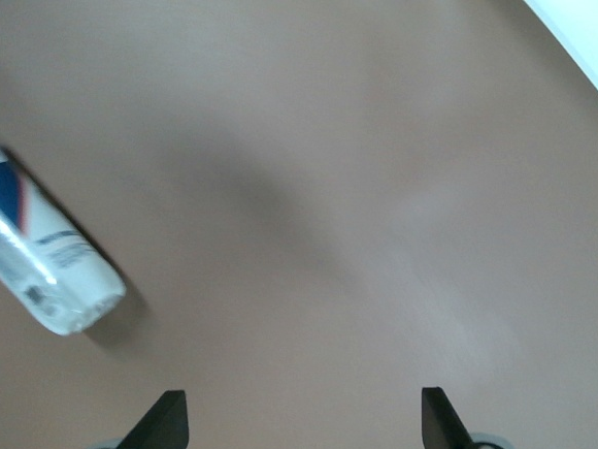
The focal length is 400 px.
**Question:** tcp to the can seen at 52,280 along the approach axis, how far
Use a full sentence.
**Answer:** Ignoring sideways offset, the can seen at 52,280 is ahead of the fingertips along the approach axis by 7.1 inches.

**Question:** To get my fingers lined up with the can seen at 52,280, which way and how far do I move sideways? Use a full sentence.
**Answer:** Centering the tool tip on the can seen at 52,280 calls for a sideways translation of 9.0 inches to the left.

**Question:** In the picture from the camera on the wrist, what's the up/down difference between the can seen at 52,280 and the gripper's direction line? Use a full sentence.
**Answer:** For the arm to point straight at the can seen at 52,280, its up/down shift in the gripper's own frame is 0.5 inches up.

